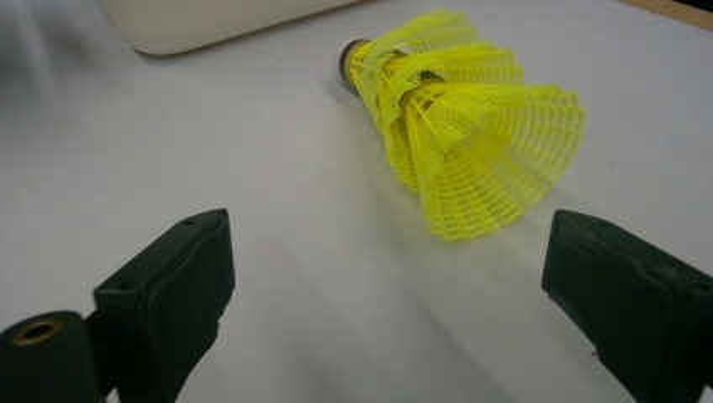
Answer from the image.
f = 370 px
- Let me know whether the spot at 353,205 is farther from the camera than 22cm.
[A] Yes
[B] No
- [B]
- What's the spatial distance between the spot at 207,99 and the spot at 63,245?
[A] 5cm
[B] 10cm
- [B]
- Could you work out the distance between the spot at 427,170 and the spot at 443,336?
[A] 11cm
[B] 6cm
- [B]
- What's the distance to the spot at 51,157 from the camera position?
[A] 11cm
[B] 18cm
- [B]
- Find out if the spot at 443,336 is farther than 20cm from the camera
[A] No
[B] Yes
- [A]
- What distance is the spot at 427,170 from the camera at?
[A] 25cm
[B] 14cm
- [B]
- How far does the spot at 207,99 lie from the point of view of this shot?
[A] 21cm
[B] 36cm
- [A]
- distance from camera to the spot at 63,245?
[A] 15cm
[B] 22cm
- [A]
